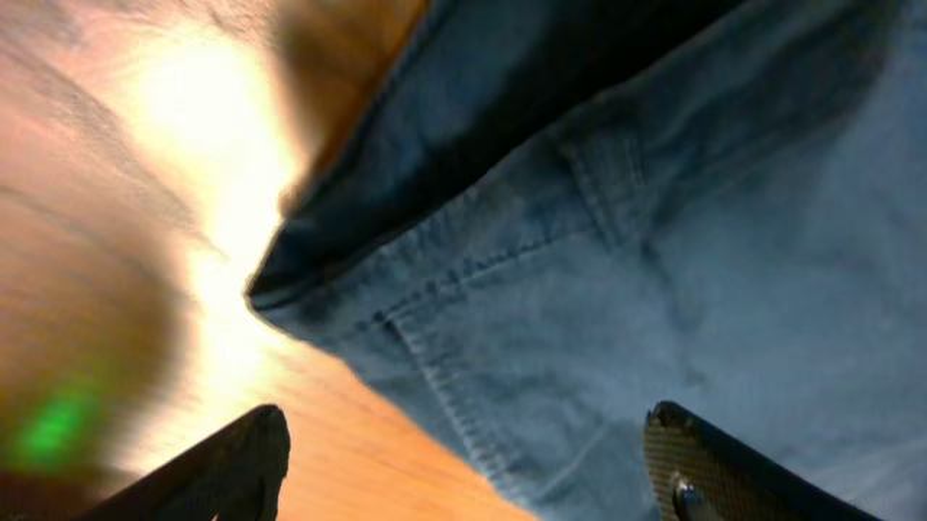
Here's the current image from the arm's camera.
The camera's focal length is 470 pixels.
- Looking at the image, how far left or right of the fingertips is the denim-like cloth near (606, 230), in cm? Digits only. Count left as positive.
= -4.2
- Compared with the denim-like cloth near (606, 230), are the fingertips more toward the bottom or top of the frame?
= bottom
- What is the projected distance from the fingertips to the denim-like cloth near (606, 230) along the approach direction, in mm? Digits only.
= 58
